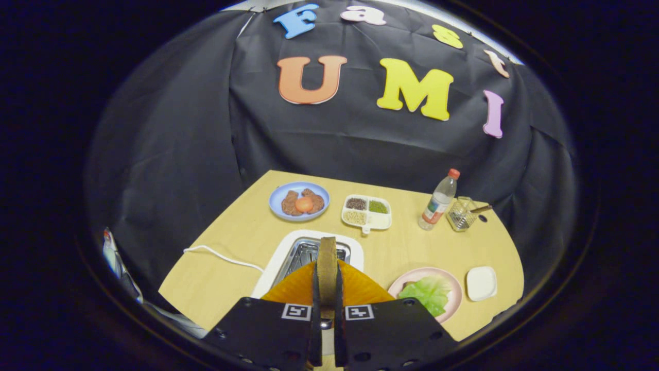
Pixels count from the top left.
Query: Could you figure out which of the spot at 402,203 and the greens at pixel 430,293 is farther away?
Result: Farther: the spot at 402,203
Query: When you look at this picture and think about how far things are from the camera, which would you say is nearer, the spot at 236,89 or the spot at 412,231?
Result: Closer: the spot at 412,231
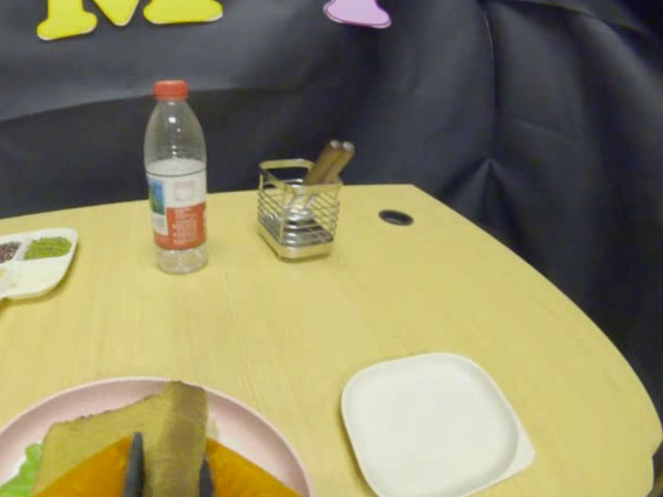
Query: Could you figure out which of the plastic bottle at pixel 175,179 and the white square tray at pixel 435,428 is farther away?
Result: Farther: the plastic bottle
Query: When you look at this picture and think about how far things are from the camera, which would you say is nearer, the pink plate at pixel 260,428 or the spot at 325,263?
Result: Closer: the pink plate at pixel 260,428
